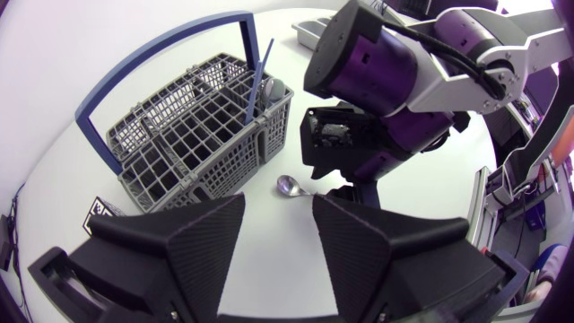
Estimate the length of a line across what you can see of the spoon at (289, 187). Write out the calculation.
True span ≈ 4.1 cm
Endpoints: (278, 177), (299, 196)
Span in pixels = √((299 - 278)² + (196 - 177)²) = 28 px
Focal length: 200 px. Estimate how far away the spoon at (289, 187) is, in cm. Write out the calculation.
Distance = focal length · true span / span in pixels = 200 · 4.1 / 28 = 29.3 cm
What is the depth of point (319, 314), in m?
0.20
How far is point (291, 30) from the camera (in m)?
0.57
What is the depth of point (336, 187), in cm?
30.4
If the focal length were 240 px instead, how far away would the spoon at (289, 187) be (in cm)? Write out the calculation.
Distance = focal length · true span / span in pixels = 240 · 4.1 / 28 = 35.1 cm
